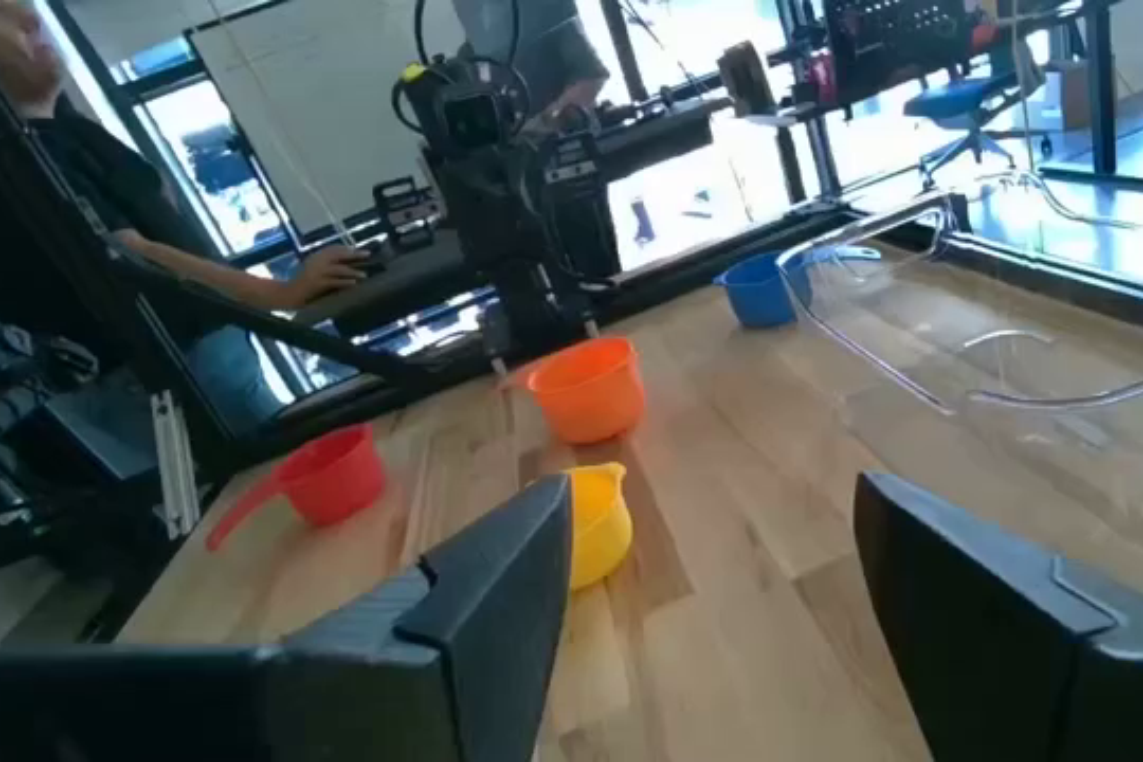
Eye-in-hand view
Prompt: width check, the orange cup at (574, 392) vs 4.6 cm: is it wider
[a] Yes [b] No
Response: a

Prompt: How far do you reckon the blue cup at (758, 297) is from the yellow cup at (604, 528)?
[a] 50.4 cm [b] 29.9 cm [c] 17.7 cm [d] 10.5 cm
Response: b

